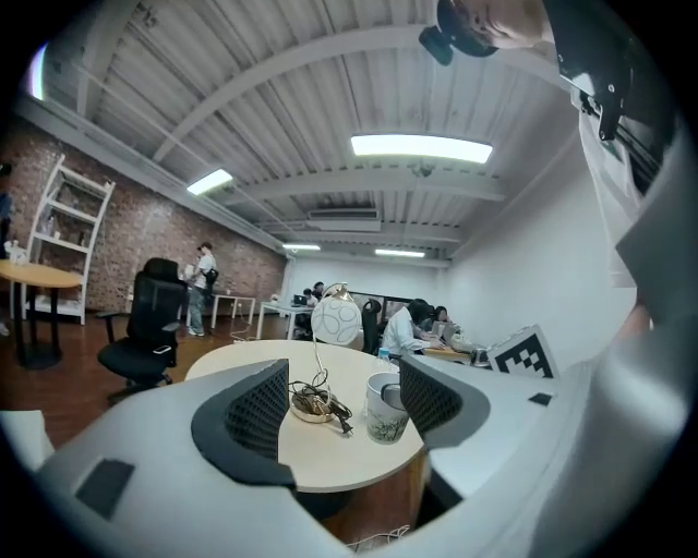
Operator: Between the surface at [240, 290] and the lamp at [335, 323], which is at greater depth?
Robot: surface at [240, 290]
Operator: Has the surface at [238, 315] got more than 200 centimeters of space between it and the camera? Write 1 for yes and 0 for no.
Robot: 1
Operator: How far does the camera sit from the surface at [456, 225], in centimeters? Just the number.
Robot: 342.8
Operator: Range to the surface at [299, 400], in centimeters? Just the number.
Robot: 42.0
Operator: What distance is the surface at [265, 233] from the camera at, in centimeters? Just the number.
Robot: 464.5
